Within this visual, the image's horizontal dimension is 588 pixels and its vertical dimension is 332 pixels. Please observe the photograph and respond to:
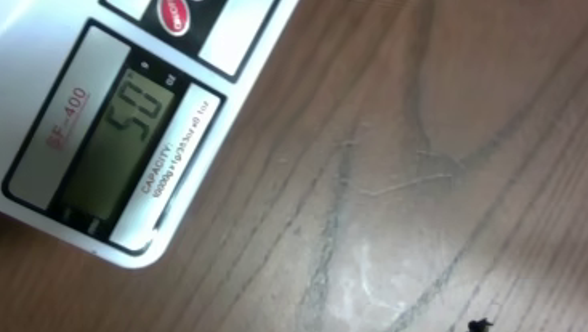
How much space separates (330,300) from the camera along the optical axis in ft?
0.73

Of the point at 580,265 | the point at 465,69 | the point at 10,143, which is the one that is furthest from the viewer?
the point at 580,265

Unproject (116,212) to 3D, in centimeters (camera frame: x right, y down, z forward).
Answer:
(-6.4, 1.7, 18.0)

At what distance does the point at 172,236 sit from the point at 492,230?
14.0 cm

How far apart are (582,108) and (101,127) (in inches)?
8.17

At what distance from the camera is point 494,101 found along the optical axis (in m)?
0.24

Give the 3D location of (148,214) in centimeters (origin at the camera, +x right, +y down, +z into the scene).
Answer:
(-5.3, 1.8, 18.4)

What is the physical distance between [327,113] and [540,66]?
3.87 inches

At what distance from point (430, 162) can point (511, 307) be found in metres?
0.08

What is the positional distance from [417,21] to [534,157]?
8.0cm

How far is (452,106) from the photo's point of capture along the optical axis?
23.4cm

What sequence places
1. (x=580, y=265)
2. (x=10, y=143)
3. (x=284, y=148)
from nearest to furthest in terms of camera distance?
(x=10, y=143) < (x=284, y=148) < (x=580, y=265)

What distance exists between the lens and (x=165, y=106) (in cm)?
18.3

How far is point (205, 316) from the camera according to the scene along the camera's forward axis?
208 mm

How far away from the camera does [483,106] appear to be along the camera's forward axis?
0.780 ft

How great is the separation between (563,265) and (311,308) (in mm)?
118

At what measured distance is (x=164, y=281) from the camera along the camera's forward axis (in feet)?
0.67

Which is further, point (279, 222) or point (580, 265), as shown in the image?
point (580, 265)

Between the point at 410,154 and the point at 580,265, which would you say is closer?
the point at 410,154

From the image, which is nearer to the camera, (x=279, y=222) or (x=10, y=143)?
(x=10, y=143)

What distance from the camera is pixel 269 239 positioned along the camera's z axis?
21.4 cm

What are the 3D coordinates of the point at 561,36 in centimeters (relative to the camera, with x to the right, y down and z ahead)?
(11.4, -5.6, 24.6)

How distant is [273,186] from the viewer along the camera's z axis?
214 millimetres
